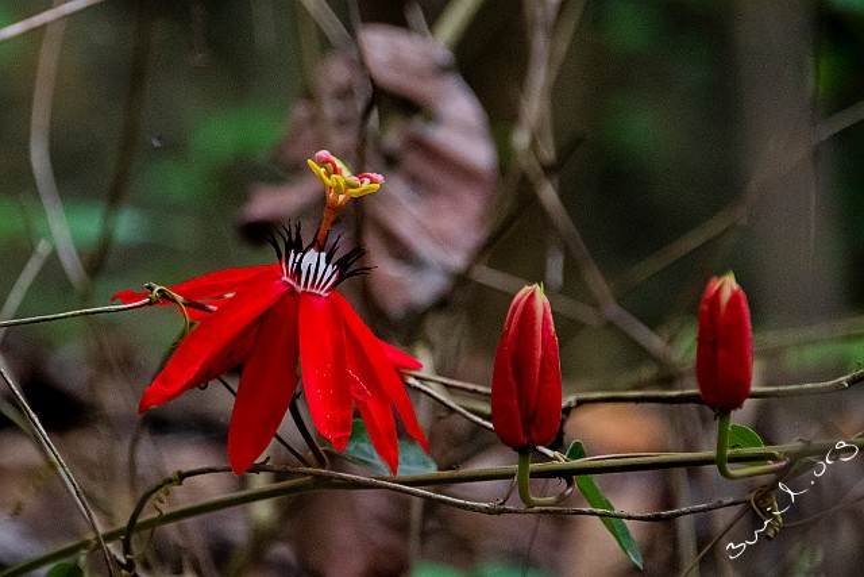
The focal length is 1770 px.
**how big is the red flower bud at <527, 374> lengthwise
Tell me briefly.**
Around 3.2 cm, longest side.

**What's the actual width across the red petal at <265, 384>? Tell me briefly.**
Probably around 1.1 cm.

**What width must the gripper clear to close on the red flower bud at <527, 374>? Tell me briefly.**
That'd be about 1.3 cm.

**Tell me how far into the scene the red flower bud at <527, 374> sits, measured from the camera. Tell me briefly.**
Around 34.9 cm.

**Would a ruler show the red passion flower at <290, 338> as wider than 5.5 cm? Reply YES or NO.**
YES

